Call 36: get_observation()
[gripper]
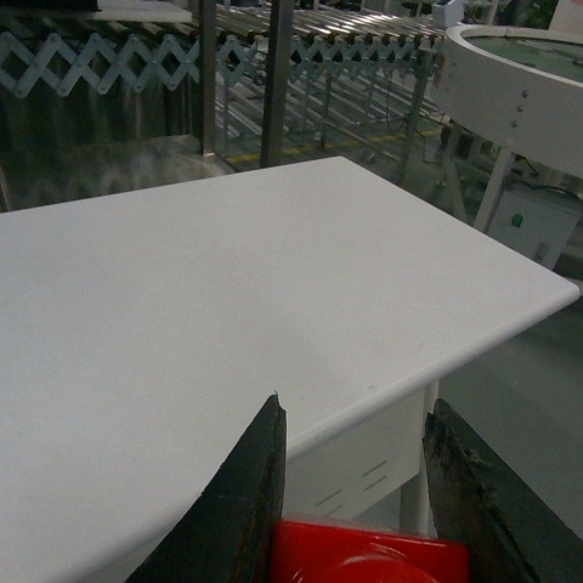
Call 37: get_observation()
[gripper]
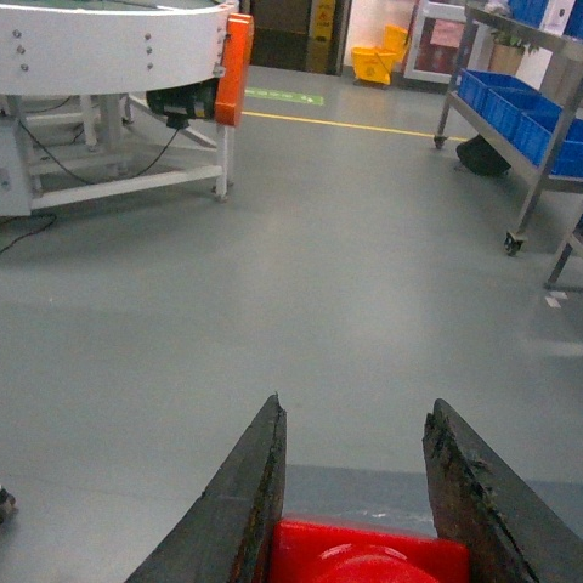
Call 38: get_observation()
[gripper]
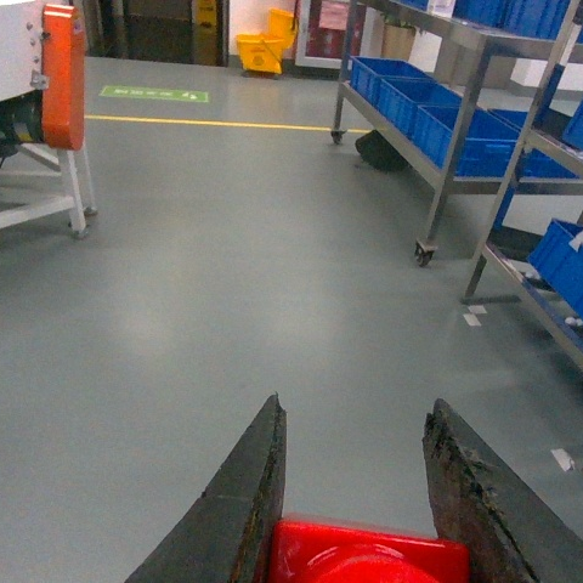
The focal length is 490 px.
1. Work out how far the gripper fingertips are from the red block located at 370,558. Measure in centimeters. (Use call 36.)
around 3.3 cm
